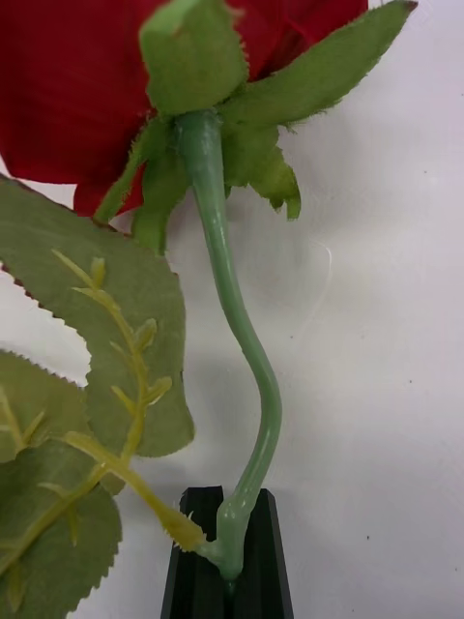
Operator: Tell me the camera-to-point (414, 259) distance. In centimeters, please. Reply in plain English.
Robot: 11.3 cm or so.
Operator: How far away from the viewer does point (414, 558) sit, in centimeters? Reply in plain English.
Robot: The depth is 10.9 cm.
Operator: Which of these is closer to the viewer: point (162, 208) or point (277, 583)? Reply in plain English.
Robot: Point (277, 583) is closer.
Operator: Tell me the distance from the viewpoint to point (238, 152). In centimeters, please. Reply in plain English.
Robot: About 8.7 cm.
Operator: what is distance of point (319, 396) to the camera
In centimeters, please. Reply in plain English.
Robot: About 11.2 cm.
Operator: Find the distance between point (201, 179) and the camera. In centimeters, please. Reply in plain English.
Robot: The camera is 7.7 cm from point (201, 179).
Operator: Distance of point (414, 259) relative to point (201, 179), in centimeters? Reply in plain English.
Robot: It's about 7.2 cm.
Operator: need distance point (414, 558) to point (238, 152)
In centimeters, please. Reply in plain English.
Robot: That's roughly 12.2 cm.
